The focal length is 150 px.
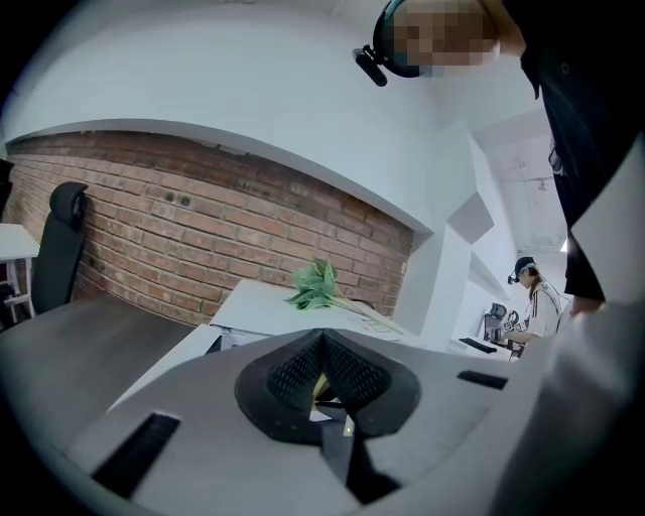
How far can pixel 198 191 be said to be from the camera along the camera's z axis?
426mm

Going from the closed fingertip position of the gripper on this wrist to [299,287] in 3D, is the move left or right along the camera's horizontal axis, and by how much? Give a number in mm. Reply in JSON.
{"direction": "left", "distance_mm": 53}

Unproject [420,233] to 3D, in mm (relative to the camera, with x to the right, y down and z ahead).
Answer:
(528, -123, 723)

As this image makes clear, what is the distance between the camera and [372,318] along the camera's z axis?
368 mm

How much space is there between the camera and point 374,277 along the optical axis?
0.705 metres

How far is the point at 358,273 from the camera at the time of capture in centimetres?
67.0

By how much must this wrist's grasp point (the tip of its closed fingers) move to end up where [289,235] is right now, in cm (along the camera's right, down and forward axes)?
(-12.6, -13.2, 44.4)

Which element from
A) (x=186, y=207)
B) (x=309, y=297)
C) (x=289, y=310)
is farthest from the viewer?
(x=186, y=207)

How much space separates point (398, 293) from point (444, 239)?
372mm

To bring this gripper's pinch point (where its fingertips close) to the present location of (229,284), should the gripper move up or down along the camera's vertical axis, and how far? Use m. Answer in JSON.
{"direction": "down", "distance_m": 0.048}

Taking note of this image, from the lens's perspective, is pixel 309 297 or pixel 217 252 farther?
pixel 217 252

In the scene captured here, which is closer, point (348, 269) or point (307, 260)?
point (307, 260)

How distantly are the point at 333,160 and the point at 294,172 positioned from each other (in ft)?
0.543

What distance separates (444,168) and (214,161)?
1098mm

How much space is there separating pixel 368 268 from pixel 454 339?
1185 mm

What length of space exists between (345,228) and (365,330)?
0.437 m

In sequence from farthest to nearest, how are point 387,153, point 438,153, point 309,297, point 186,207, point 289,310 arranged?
point 438,153 > point 387,153 > point 186,207 > point 309,297 > point 289,310

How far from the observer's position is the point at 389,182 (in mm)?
542

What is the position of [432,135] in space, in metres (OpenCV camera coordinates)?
(0.699, -0.762, 0.676)

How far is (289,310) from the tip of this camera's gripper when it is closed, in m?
0.205

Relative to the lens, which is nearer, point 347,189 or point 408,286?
point 347,189

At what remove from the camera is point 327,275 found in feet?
1.118

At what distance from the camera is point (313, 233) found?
586 millimetres

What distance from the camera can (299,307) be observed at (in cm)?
31.3

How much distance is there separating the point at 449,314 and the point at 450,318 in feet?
0.131

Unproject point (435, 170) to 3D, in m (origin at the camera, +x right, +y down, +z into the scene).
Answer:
(0.644, -0.484, 0.672)

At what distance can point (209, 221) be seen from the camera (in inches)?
17.74
